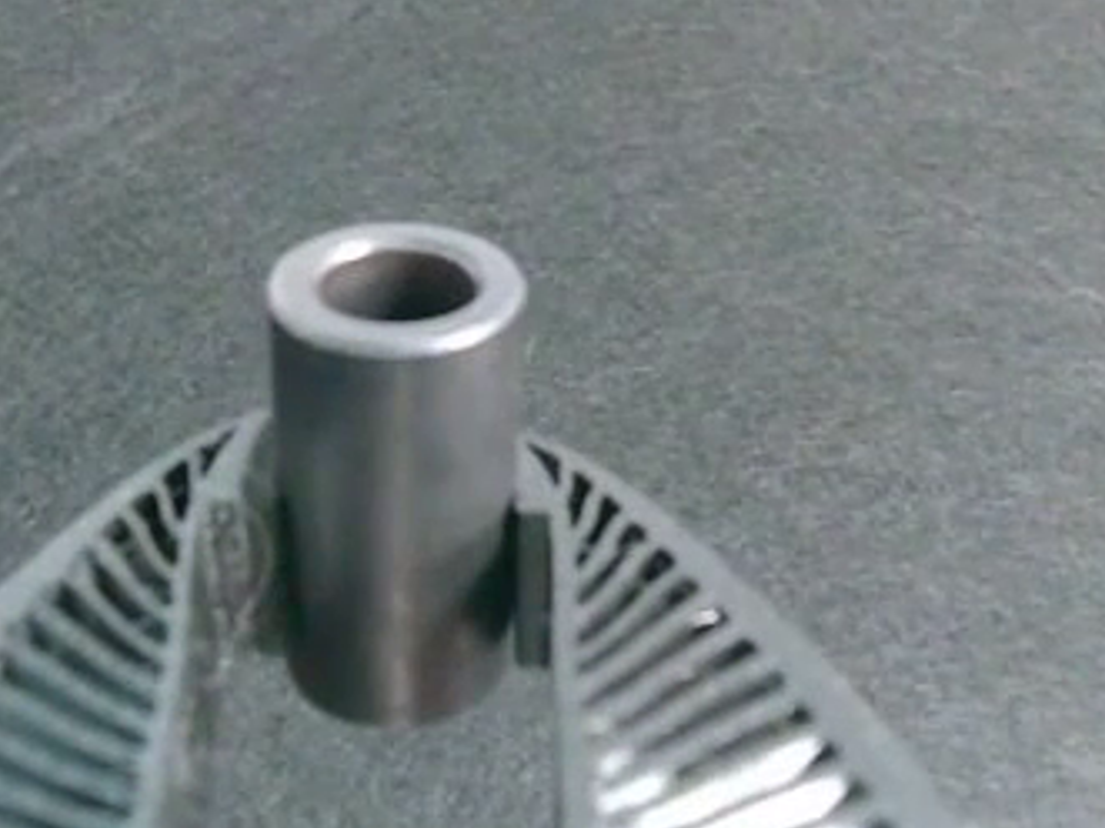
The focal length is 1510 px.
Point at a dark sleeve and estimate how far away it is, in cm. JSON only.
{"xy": [388, 398], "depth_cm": 11.2}
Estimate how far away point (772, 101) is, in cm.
31.9
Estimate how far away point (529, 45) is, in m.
0.318
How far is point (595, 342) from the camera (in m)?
0.266
